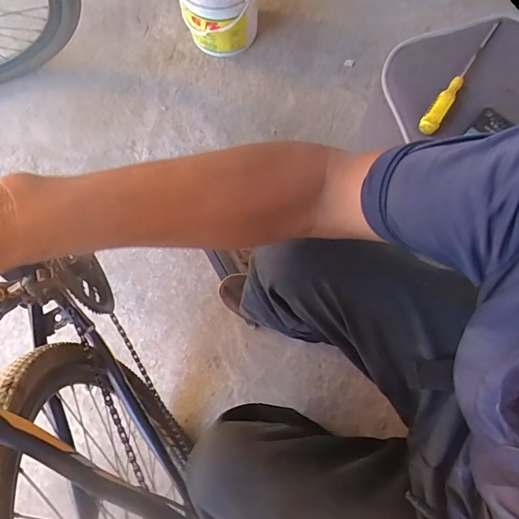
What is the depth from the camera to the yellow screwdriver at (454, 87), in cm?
60.8
